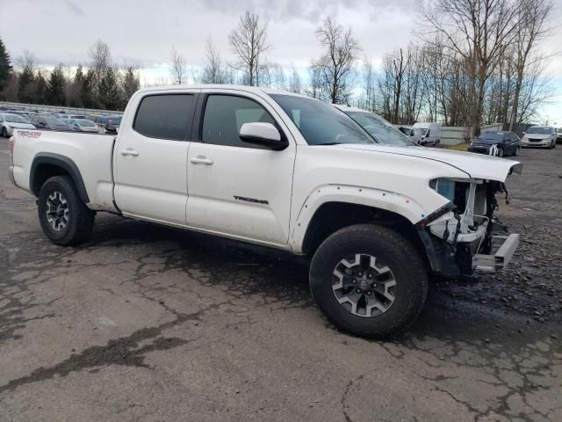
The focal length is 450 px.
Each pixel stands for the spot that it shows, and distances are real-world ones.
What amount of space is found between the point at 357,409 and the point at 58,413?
1698 millimetres

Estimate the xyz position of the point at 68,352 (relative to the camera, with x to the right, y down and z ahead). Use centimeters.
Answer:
(-149, 99, 314)

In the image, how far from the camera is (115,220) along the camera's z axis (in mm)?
7211

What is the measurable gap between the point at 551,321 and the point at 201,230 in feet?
10.8

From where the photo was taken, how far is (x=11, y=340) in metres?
3.27

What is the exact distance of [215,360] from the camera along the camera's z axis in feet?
10.2

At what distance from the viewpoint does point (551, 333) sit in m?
3.69

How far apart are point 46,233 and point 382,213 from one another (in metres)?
4.30

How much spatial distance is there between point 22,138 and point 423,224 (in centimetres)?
533

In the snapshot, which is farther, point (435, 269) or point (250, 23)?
point (250, 23)

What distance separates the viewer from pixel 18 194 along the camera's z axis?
9242 mm

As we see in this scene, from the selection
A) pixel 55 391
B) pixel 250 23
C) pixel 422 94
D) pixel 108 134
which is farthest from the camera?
pixel 422 94

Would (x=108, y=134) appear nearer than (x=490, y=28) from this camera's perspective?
Yes

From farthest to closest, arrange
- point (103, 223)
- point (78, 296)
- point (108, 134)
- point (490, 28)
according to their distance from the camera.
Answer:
1. point (490, 28)
2. point (103, 223)
3. point (108, 134)
4. point (78, 296)

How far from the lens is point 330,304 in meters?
3.53

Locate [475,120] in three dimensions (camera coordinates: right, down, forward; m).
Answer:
(15.68, -7.26, 36.09)

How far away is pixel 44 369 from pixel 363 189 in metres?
2.51

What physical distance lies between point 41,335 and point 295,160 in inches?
93.6

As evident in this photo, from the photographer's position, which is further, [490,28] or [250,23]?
[250,23]

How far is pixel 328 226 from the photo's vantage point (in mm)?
3844

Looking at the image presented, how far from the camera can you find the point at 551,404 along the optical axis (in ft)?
8.96

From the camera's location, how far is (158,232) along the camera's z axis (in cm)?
646

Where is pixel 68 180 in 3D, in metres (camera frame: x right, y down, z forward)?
(-2.60, -0.37, 5.48)
